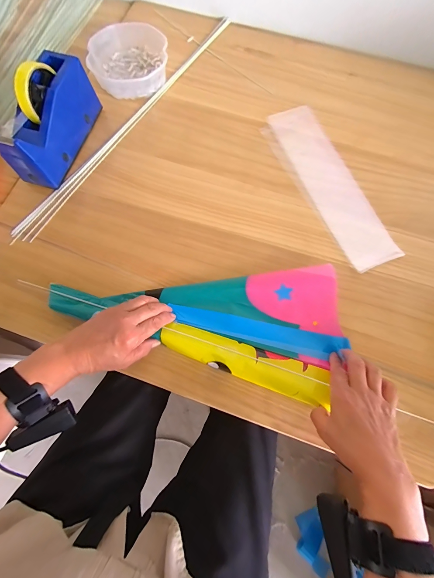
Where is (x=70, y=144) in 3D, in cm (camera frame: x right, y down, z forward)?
(-26.2, -25.9, 48.2)

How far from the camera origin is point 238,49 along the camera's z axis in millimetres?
594

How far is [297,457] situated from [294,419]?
1.855 feet

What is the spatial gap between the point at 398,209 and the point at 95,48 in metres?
0.67

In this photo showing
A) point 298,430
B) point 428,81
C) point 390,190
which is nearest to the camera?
point 298,430

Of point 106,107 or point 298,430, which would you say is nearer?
point 298,430

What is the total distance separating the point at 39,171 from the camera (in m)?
0.44

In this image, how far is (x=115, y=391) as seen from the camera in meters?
0.41

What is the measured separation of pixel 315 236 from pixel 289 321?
158 mm

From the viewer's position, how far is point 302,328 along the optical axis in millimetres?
416

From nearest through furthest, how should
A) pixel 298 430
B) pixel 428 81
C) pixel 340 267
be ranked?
pixel 298 430
pixel 340 267
pixel 428 81

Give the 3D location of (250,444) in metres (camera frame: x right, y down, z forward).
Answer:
(0.049, 0.225, 0.388)

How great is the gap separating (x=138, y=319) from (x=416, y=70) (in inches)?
31.56

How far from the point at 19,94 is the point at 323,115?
537mm

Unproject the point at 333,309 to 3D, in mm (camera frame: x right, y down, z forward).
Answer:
(176, 31, 406)

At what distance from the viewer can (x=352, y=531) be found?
0.27 metres

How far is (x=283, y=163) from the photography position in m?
0.50

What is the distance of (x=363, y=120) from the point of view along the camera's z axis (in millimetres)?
550

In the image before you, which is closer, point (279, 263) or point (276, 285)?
point (276, 285)

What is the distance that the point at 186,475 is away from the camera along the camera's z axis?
40.4cm

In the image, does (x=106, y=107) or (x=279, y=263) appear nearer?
(x=279, y=263)

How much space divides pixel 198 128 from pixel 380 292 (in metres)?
0.45

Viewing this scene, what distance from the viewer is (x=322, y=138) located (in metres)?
0.52
